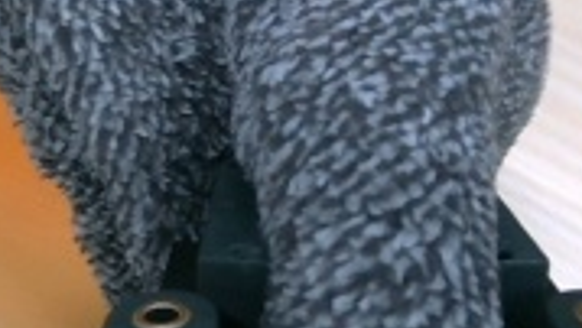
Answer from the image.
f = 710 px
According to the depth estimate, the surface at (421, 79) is 0.075 meters from the camera.
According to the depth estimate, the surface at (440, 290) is 0.067 meters from the camera.
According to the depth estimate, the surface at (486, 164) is 0.076 meters from the camera.
